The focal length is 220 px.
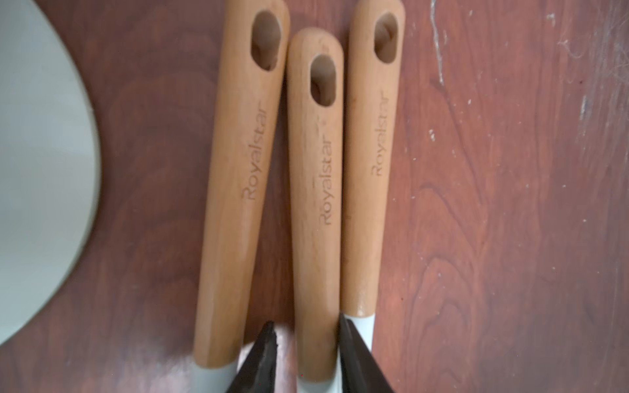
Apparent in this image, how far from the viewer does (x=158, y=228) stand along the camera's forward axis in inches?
3.32

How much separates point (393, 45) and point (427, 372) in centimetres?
17.0

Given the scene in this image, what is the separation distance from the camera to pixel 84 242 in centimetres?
7.7

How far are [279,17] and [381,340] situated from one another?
0.480 ft

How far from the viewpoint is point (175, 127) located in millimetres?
82

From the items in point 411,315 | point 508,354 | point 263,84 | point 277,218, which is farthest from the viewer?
point 508,354

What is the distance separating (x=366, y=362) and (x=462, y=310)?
111 millimetres

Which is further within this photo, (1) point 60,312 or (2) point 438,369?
(2) point 438,369

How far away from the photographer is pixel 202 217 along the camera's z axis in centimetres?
8.8

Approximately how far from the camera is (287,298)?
4.03 inches

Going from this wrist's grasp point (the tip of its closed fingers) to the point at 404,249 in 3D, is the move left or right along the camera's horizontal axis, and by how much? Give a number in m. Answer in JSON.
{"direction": "right", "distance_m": 0.052}

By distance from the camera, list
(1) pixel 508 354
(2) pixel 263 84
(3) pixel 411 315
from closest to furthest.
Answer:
(2) pixel 263 84, (3) pixel 411 315, (1) pixel 508 354

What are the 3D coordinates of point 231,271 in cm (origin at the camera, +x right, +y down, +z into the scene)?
(-2.5, 2.1, 7.2)

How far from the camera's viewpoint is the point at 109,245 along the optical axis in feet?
0.26

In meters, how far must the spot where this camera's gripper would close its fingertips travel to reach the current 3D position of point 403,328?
0.07

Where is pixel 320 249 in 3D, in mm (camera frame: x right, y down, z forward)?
(4, 16, 80)

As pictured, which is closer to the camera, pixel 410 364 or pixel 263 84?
pixel 263 84

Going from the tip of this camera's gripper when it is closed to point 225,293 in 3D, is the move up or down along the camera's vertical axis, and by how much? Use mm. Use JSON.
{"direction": "up", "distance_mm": 23}

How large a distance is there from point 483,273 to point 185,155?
0.598 feet

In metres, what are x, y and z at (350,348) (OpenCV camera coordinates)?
(0.014, 0.046, 0.074)

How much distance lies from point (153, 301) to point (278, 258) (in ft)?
0.17

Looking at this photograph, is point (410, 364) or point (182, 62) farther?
point (410, 364)

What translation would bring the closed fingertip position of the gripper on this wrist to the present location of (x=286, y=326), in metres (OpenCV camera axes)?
(-0.011, 0.004, 0.008)

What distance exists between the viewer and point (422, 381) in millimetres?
137

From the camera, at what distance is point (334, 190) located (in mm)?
80

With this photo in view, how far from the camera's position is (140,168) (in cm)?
8.0

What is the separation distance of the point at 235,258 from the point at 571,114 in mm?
238
